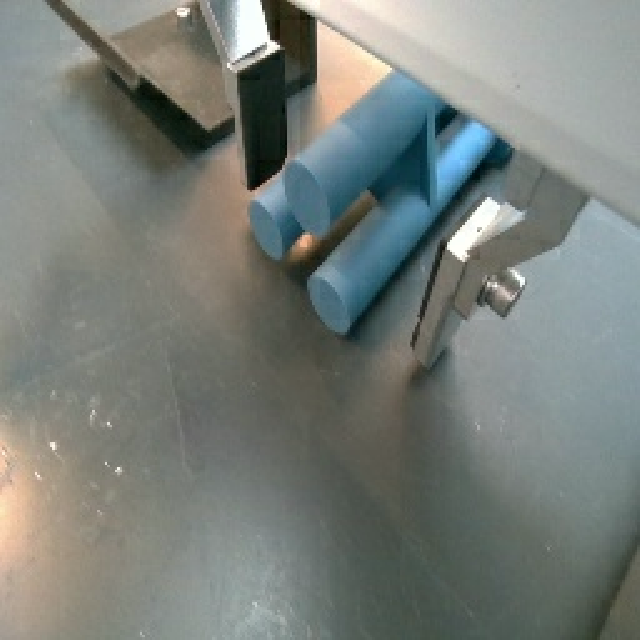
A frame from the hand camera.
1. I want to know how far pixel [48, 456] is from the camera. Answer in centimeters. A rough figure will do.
Roughly 12 cm.
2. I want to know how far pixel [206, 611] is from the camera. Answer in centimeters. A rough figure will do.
Roughly 10 cm.
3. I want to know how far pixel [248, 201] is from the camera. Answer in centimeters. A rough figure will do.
Roughly 18 cm.
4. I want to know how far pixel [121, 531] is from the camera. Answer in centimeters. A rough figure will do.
Roughly 11 cm.
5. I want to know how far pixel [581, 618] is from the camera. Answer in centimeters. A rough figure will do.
Roughly 9 cm.
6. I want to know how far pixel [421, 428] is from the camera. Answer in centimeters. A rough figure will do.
Roughly 12 cm.
